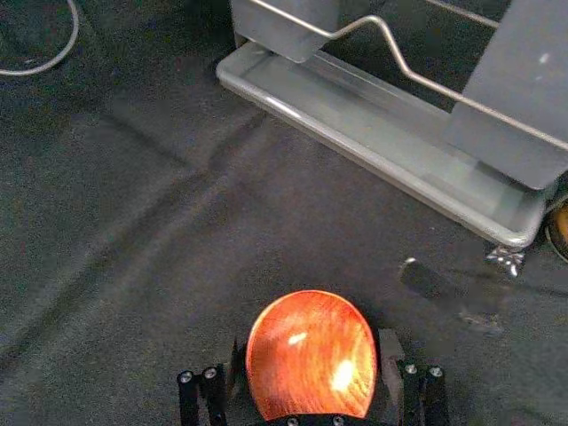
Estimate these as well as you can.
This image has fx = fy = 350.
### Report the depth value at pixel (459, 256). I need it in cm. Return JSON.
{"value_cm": 20.9}

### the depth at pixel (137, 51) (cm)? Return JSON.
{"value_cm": 28.5}

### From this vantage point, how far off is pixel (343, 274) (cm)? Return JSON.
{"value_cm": 20.8}

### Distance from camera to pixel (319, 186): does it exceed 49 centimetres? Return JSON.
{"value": false}

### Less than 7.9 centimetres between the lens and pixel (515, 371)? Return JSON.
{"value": false}

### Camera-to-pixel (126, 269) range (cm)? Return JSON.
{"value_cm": 21.2}

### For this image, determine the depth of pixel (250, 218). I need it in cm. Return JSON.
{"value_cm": 22.3}

